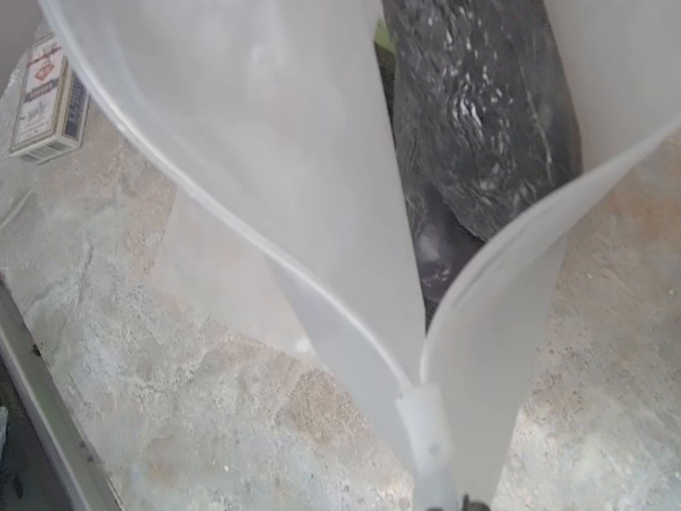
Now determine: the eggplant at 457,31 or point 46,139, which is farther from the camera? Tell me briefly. Point 46,139 is deeper.
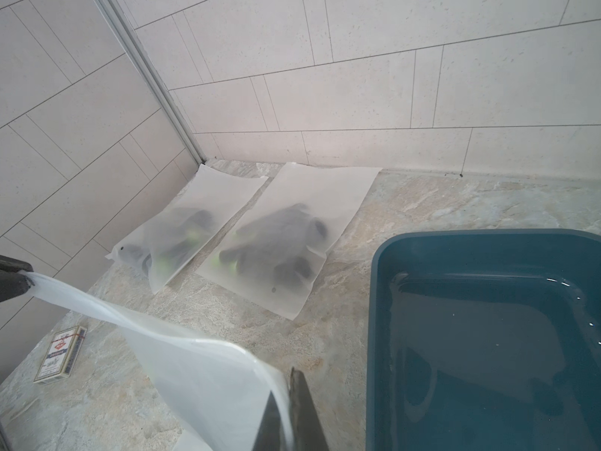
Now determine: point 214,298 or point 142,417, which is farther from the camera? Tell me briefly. Point 214,298 is deeper.
